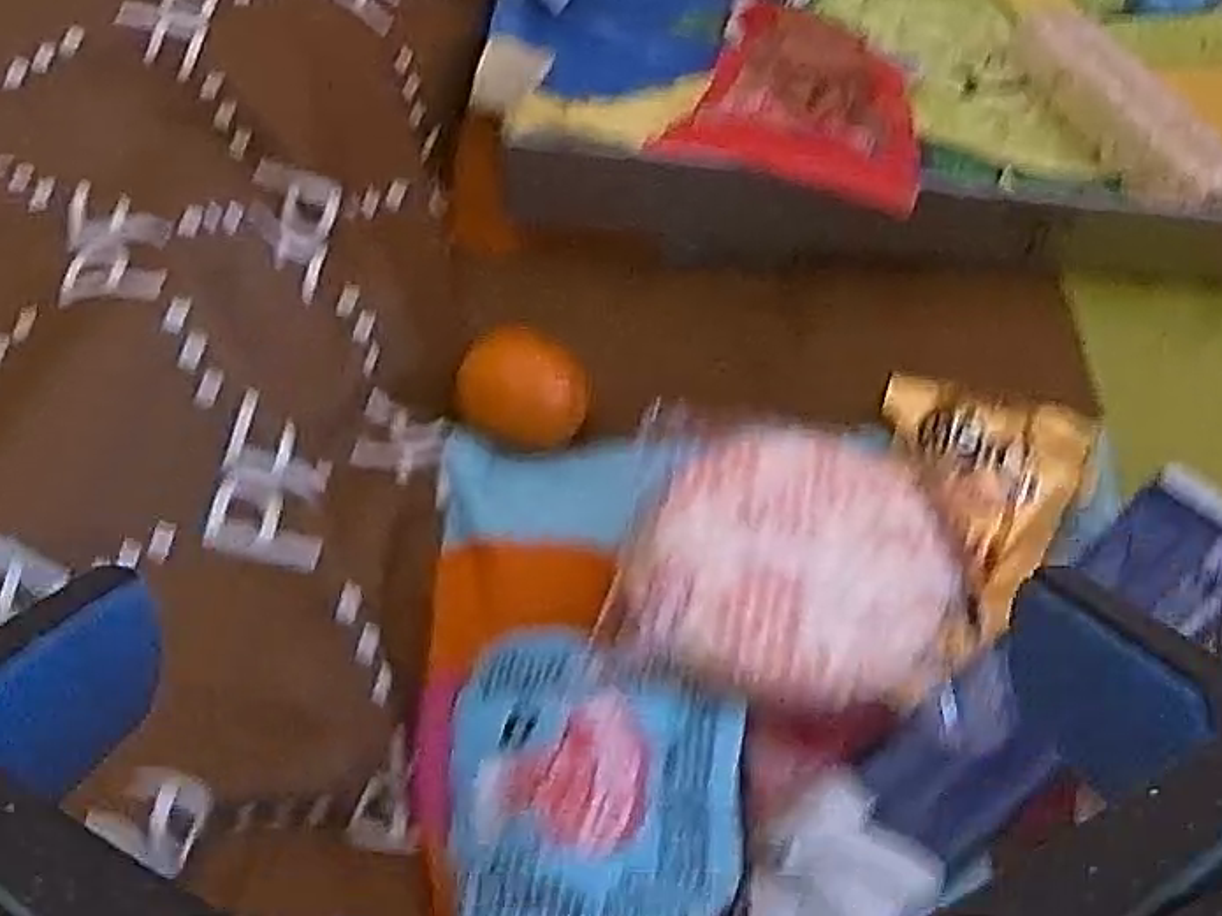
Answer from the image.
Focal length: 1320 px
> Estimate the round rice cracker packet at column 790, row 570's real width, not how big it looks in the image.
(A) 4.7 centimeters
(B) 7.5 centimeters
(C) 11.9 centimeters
B
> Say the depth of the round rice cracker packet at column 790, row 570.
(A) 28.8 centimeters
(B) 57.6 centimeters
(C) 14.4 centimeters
A
